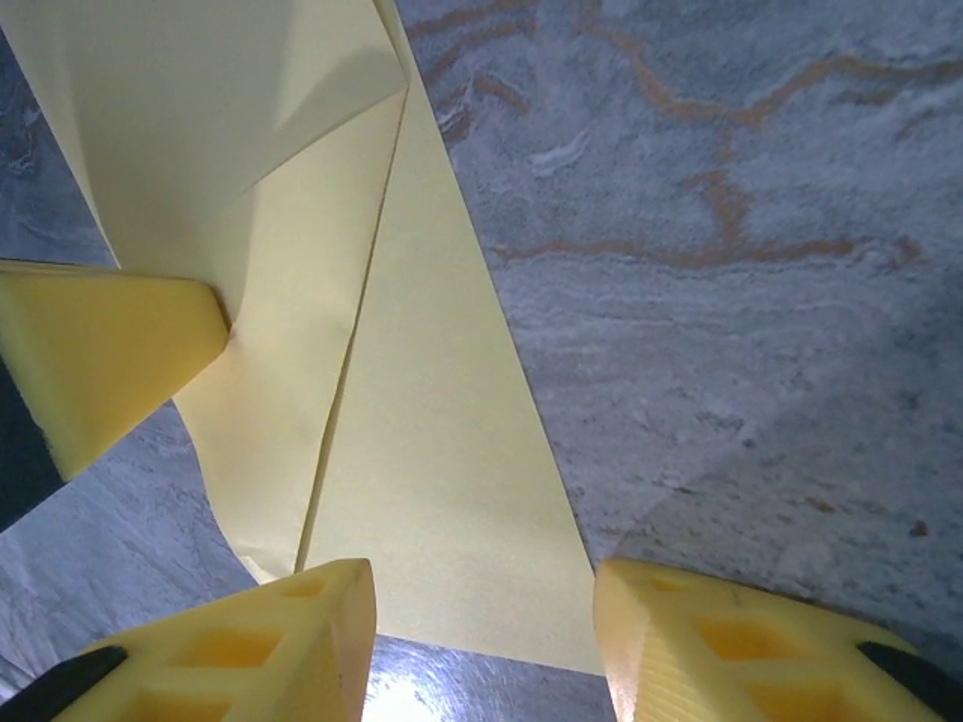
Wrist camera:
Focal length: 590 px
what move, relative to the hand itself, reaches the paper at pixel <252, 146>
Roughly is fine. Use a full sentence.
The three-part move needed to put the fingertips on the paper at pixel <252, 146> is 4 cm left, 6 cm up and 4 cm forward.
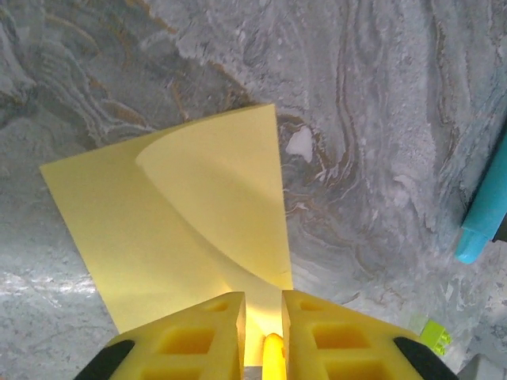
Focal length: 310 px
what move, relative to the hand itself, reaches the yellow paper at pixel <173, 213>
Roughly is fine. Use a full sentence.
The three-part move needed to put the fingertips on the yellow paper at pixel <173, 213> is 4 cm left, 1 cm up and 5 cm forward.
